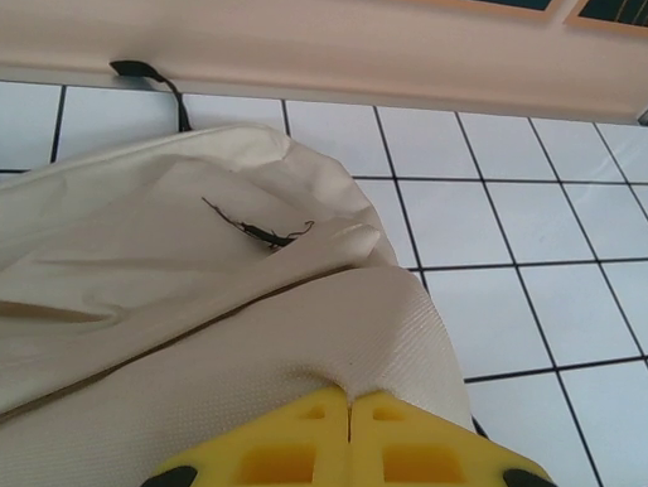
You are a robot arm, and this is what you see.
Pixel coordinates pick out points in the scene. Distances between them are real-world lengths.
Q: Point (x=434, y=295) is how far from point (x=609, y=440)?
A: 18.1 cm
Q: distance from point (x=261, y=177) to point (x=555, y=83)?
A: 41.2 cm
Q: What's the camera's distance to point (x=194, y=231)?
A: 36.5 cm
